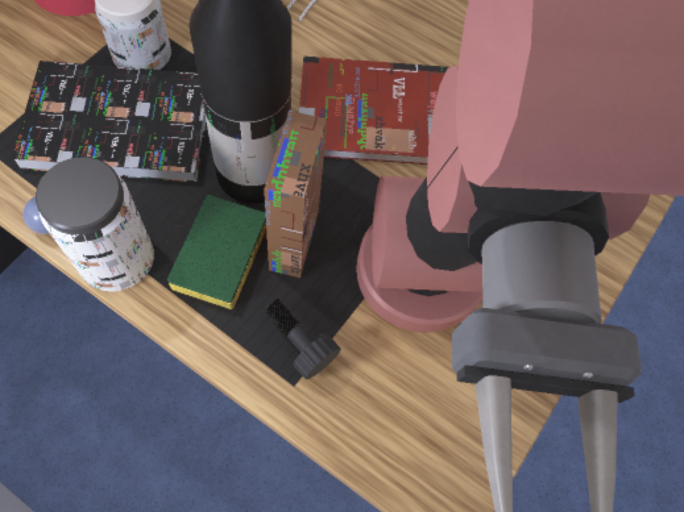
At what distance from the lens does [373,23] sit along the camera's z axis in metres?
0.88

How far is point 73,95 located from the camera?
0.77 metres

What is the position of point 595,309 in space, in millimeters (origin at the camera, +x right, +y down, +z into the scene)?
(141, 31, 366)

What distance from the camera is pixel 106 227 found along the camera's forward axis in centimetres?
57.8

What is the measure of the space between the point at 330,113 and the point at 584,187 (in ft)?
1.78

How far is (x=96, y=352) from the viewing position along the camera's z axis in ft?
4.99

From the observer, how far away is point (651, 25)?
0.23 metres

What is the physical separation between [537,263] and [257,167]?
1.255 feet

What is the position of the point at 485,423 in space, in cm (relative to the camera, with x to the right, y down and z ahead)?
(7.8, 9.2, 35.2)

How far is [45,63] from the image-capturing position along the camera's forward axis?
78.3 cm

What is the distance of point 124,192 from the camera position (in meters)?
0.59

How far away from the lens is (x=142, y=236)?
0.65 m

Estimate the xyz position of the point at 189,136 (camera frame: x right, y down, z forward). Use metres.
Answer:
(-0.180, -0.140, 0.755)

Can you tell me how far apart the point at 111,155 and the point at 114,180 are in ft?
0.56

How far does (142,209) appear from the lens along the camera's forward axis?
73.4 cm

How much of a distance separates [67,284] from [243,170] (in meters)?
1.09
